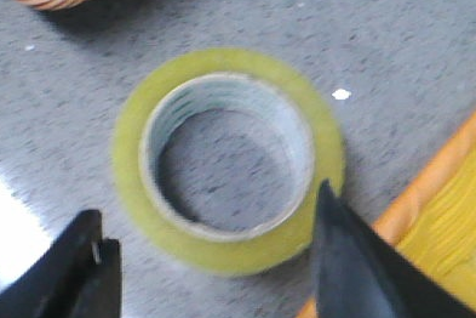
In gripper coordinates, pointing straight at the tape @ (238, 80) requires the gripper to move down.
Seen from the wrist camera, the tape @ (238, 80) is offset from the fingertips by 1.4 centimeters right.
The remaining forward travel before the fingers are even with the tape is 18.2 centimeters.
